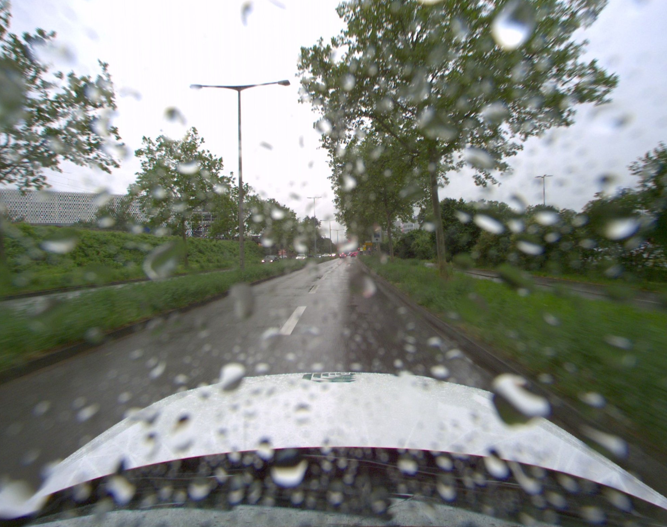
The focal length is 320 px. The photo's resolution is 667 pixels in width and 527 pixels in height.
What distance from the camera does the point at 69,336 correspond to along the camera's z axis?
4.96m

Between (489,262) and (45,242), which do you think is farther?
(45,242)

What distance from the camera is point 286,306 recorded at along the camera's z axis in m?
8.96

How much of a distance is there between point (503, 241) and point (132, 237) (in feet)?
153

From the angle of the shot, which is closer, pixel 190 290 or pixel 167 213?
pixel 190 290

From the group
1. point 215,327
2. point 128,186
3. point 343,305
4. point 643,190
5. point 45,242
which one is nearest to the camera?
point 215,327

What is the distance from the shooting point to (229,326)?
6691 mm

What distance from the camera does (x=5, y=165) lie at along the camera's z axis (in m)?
13.0

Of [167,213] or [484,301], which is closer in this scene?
[484,301]

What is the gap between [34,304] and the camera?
582 centimetres

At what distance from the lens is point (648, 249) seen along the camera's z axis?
13046mm

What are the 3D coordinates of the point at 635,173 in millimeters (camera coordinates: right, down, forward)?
(10671, -3177, 11696)

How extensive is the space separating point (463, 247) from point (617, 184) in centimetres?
1841

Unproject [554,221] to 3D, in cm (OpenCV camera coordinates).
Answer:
(1109, -211, 1662)

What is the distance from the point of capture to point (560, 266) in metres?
17.6

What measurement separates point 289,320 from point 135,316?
3120mm

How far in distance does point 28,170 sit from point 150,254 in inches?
1303

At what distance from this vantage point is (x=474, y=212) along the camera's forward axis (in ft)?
105

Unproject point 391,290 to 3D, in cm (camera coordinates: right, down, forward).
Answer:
(209, 98, 1197)

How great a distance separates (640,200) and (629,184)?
2698 millimetres

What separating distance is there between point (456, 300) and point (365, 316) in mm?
1985

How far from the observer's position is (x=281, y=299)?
1019 centimetres

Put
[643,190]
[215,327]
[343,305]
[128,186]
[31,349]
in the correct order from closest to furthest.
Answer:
[31,349] < [215,327] < [343,305] < [643,190] < [128,186]
